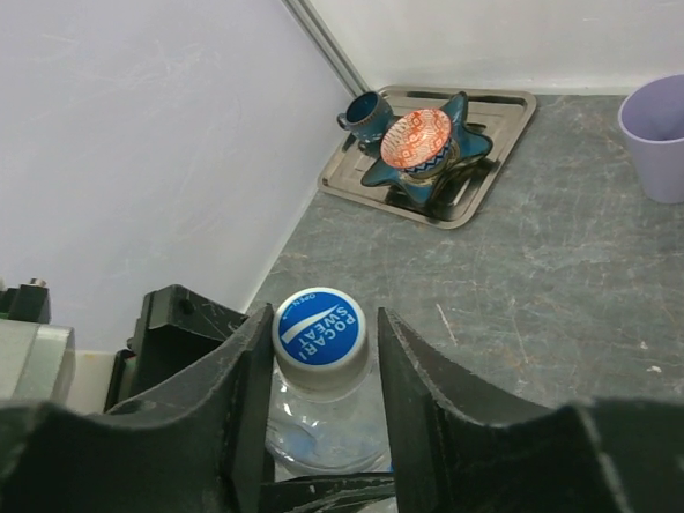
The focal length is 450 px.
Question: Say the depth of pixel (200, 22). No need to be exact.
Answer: 72 cm.

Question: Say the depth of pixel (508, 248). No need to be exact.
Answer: 61 cm.

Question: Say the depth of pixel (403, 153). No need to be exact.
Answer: 72 cm.

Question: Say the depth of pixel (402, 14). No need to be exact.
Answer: 74 cm.

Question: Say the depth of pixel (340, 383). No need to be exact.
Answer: 14 cm.

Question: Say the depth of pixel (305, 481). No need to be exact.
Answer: 19 cm.

